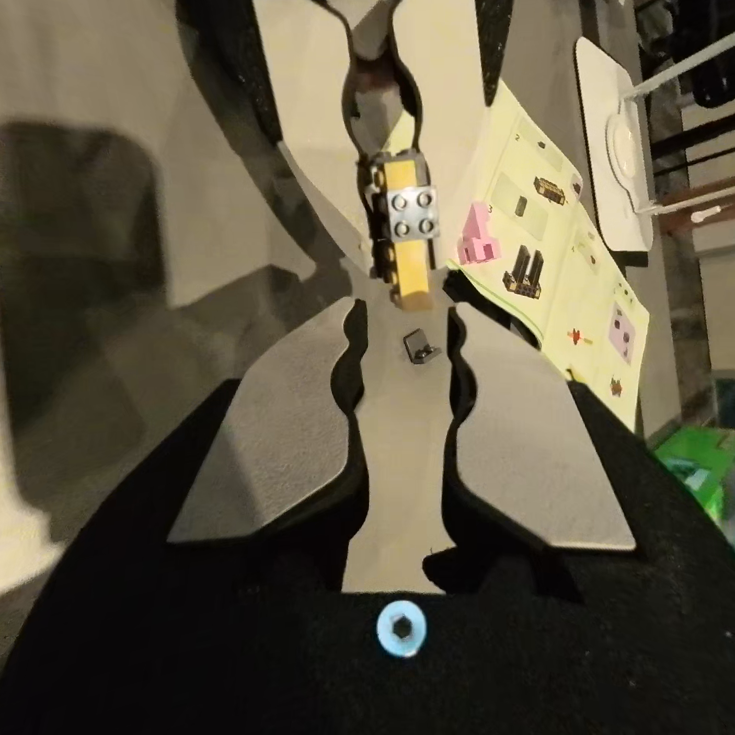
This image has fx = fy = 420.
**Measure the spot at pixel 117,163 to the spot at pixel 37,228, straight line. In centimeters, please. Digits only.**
3.6

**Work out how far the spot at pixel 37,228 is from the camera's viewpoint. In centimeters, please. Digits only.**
14.7

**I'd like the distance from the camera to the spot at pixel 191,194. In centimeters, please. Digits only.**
17.5

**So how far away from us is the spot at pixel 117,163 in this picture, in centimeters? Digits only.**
16.0

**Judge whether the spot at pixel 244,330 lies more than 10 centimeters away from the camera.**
yes

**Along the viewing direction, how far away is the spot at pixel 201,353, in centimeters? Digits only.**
17.7

